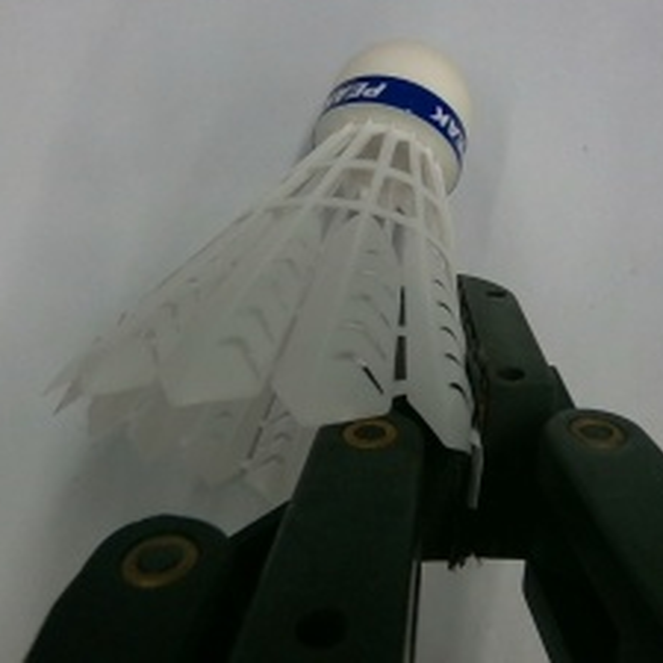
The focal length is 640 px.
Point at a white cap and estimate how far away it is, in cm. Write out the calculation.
Position in the image: (402, 86)
Opposite edges: (337, 82), (467, 128)
Apparent span = sqrt((467 - 337)**2 + (128 - 82)**2) = 138 px
Actual span ~ 2.0 cm
Depth = focal length * actual span / apparent span = 640 * 2.0 / 138 = 9.3 cm
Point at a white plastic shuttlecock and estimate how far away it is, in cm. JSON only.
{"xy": [302, 328], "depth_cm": 8.1}
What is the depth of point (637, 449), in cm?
7.0
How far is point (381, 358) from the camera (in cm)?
8.2
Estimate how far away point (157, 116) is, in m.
0.131
